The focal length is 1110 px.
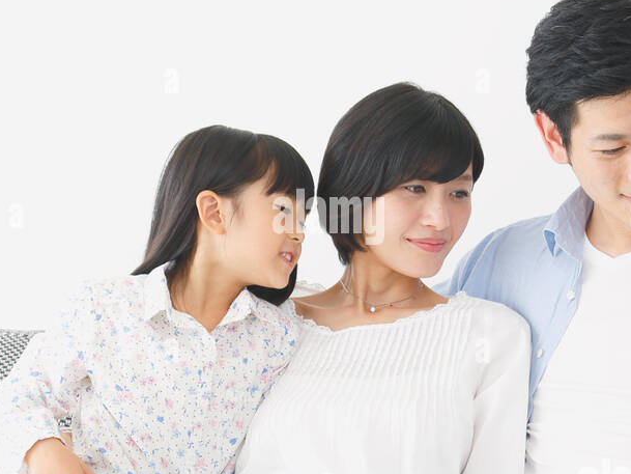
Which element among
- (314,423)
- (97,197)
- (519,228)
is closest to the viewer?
(314,423)

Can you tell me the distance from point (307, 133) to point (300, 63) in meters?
0.15

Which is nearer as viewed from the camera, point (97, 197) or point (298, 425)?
point (298, 425)

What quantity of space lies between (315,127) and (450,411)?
95 centimetres

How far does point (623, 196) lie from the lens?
1706 mm

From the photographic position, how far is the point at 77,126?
249cm

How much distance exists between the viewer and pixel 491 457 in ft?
5.27

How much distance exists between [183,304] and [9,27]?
1110 mm

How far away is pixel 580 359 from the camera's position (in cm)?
170

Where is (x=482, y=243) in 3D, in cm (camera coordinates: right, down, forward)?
(29, 1, 196)

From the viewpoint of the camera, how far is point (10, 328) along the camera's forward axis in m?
2.52

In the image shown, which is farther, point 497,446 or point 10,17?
point 10,17

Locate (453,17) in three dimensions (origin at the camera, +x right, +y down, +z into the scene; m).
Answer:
(0.29, -0.46, 2.32)

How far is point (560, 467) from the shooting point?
1645 mm

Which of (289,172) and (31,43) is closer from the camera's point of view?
(289,172)

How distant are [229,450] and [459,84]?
40.0 inches

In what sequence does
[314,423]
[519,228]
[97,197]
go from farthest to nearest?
[97,197] → [519,228] → [314,423]

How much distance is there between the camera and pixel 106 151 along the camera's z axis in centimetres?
248

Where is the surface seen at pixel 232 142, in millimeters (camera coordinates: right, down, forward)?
(-127, -144, 1710)

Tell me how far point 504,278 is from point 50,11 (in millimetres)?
1252

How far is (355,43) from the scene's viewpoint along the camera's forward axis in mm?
2358

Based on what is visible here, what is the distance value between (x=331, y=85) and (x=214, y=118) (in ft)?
0.87

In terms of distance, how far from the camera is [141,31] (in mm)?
2460
